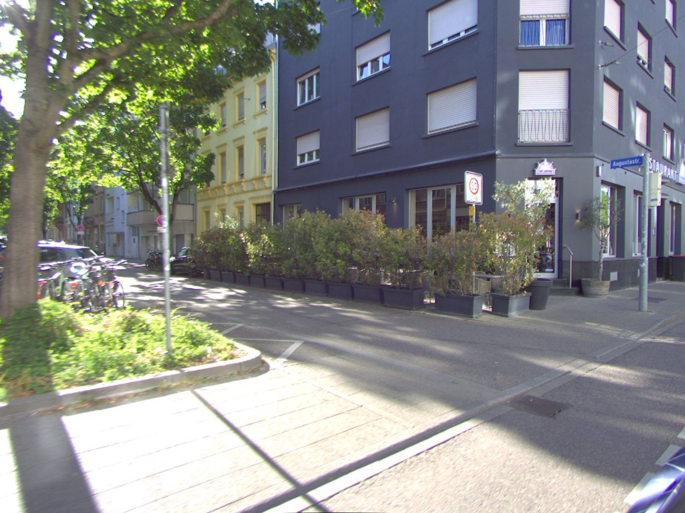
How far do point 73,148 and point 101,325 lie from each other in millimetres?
19526

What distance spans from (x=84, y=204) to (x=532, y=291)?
5189cm

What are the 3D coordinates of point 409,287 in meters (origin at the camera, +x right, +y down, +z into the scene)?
(1.63, 0.72, 10.38)

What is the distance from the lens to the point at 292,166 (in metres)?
20.5

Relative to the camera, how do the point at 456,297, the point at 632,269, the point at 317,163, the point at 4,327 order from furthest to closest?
the point at 317,163, the point at 632,269, the point at 456,297, the point at 4,327

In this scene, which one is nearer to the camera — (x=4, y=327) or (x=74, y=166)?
(x=4, y=327)

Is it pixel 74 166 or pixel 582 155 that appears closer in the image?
pixel 582 155

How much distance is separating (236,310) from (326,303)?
2272 mm

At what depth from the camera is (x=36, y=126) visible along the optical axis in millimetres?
5512

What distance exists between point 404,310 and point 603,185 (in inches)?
335

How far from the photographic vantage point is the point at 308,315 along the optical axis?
358 inches

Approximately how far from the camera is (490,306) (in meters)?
9.84

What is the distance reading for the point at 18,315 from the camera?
522 cm

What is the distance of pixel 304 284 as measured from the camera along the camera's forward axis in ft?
44.1

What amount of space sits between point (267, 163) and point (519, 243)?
15.5 meters

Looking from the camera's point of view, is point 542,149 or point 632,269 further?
point 632,269

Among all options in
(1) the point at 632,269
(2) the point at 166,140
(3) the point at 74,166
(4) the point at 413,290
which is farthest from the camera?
(3) the point at 74,166

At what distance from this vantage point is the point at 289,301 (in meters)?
11.2

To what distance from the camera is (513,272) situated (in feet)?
31.5

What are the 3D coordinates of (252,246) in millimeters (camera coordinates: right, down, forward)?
(-3098, -340, 14566)

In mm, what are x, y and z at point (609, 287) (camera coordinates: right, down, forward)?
(7292, 809, 11747)

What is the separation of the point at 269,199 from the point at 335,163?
559 centimetres

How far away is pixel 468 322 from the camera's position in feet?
26.9
